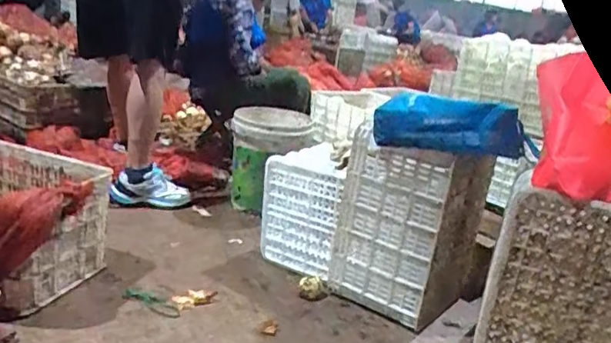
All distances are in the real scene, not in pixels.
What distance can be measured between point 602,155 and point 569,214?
125 mm

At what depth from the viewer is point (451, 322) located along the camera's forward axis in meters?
1.464

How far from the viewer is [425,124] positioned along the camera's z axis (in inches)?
48.87

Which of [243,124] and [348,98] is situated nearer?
[243,124]

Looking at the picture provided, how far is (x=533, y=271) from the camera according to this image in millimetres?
1106

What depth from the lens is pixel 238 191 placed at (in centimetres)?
192.4

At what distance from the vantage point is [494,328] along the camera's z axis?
1.166 meters

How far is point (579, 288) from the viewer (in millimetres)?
1080

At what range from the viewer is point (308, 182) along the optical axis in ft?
4.978

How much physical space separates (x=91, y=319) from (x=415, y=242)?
31.19 inches

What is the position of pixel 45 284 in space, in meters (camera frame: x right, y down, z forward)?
(-0.606, 0.264, 1.310)

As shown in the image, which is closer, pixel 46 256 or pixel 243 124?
pixel 46 256

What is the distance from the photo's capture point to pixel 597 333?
3.590ft

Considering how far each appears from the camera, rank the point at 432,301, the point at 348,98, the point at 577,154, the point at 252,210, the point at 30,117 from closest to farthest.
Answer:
the point at 577,154 < the point at 432,301 < the point at 252,210 < the point at 348,98 < the point at 30,117

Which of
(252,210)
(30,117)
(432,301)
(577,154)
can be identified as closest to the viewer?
(577,154)

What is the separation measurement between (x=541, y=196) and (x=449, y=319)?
20.56 inches

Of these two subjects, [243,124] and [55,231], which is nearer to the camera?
[55,231]

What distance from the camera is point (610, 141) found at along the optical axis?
3.458ft

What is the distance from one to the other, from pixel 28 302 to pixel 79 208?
0.805 feet

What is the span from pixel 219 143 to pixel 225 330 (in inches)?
47.75

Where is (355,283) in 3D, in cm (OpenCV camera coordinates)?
(13.0, 29.4, 147.6)

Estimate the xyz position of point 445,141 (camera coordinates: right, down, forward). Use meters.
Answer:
(0.311, -0.066, 1.248)

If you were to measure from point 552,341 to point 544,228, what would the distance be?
24.2 cm
